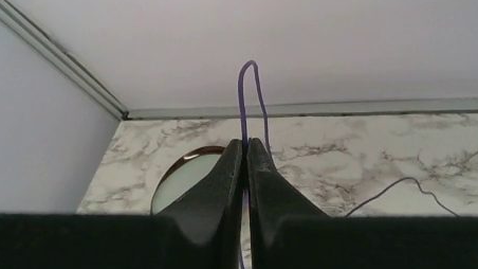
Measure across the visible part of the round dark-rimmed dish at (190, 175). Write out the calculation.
Physical span ~ 16.5 cm
Edges: (151, 200), (219, 146)
Span in the image = sqrt((219 - 151)**2 + (200 - 146)**2) = 87 px
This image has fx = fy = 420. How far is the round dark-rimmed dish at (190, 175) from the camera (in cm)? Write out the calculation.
Depth = focal length * physical span / span in the image = 420 * 16.5 / 87 = 79.7 cm
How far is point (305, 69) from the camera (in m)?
0.736
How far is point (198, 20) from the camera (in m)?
0.708
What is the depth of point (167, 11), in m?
0.709
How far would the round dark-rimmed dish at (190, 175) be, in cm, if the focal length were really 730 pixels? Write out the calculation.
Depth = focal length * physical span / span in the image = 730 * 16.5 / 87 = 138.4 cm
